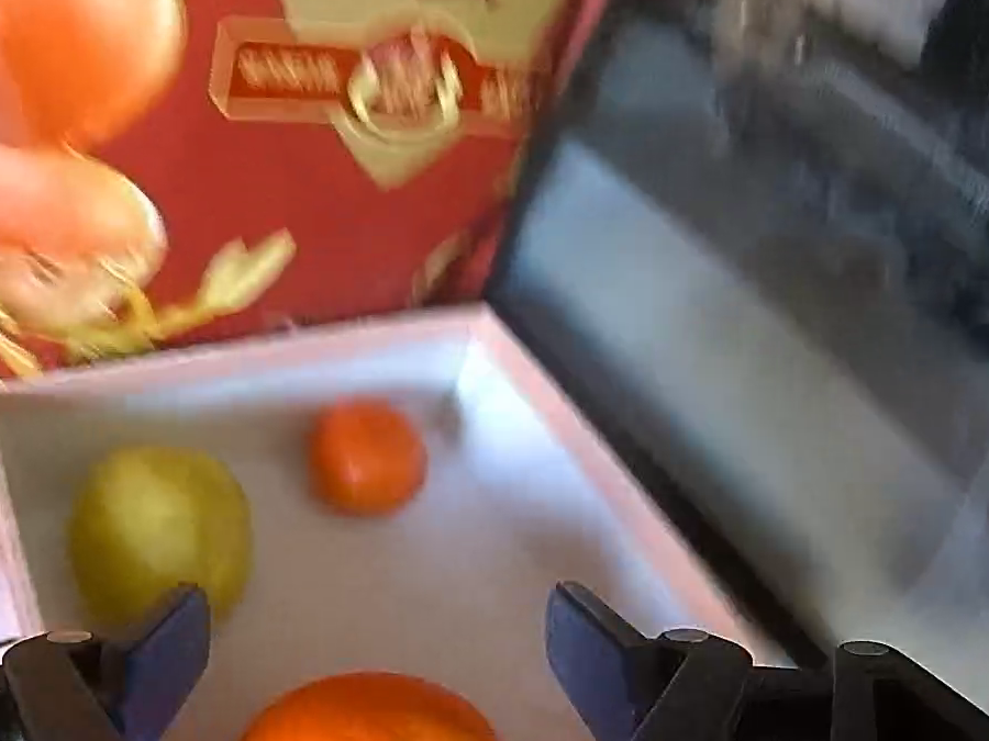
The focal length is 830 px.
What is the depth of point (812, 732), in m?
0.081
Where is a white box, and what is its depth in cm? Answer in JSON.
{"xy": [0, 491], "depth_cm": 21.0}
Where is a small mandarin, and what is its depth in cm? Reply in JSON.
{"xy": [366, 457], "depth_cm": 30.2}
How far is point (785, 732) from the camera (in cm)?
8.2
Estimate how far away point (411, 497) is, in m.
0.314
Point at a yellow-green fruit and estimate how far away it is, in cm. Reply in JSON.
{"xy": [162, 531], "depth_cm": 23.1}
